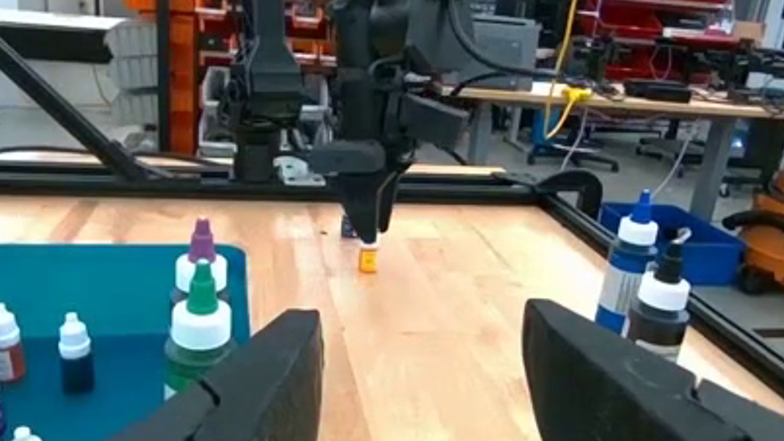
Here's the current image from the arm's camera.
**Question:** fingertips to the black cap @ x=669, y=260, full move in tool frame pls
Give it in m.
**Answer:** 0.177 m right, then 0.105 m down, then 0.255 m forward

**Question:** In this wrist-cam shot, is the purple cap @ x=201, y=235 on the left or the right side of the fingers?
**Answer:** left

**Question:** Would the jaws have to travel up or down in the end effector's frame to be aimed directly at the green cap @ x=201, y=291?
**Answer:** down

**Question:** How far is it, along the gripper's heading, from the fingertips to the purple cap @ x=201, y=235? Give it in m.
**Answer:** 0.223 m

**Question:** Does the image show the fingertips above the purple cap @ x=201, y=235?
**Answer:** no

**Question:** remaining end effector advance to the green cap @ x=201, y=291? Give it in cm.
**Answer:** 16.9 cm

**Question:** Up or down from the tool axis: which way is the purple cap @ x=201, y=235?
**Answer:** down

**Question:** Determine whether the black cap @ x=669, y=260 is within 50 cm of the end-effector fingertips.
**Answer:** yes

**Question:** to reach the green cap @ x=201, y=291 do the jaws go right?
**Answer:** no

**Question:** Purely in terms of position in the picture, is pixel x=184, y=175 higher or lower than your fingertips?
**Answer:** higher

